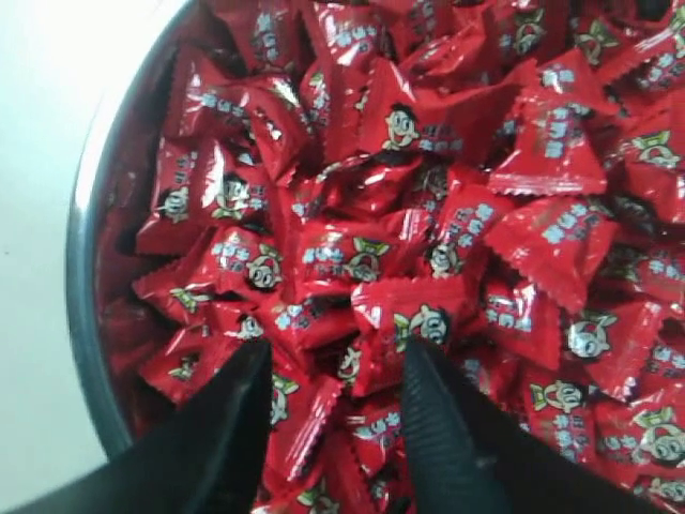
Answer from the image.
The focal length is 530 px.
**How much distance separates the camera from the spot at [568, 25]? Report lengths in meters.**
approximately 0.169 meters

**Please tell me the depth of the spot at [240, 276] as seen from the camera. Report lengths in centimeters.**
approximately 17.1 centimeters

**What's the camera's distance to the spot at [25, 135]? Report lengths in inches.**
approximately 8.4 inches

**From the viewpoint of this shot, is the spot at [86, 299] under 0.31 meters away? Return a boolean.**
true

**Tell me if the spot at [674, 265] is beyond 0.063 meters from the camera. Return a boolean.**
true

